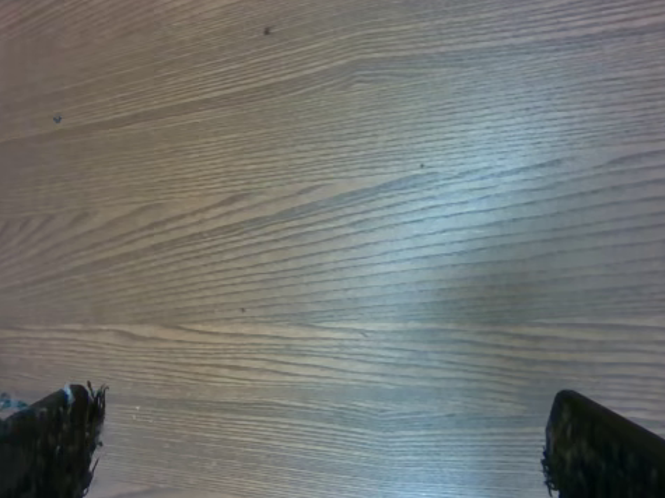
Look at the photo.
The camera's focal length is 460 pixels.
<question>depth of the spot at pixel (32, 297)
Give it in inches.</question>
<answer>19.6 inches from the camera.</answer>
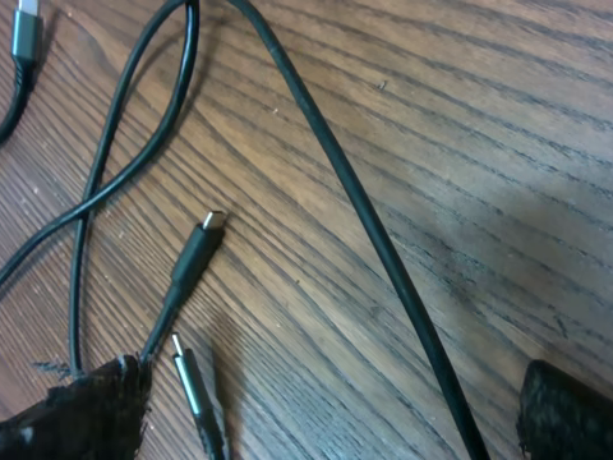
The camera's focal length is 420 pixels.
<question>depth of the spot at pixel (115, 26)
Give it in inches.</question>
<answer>7.7 inches from the camera.</answer>
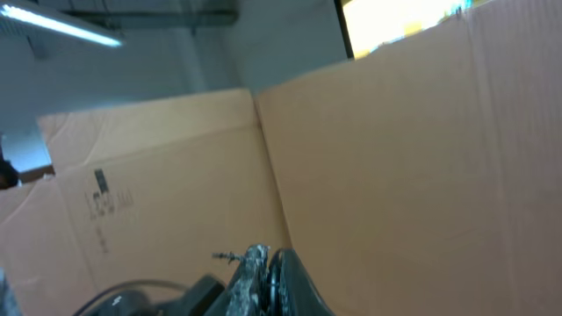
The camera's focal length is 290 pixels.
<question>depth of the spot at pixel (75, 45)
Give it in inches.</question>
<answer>153.6 inches from the camera.</answer>
